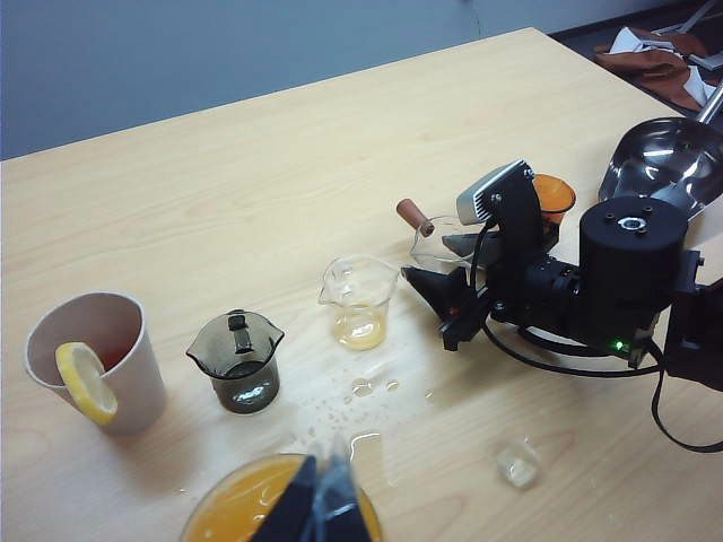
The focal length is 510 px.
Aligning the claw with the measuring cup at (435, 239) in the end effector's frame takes 7 cm right and 13 cm down.
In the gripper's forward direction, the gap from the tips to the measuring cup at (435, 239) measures 38 cm.
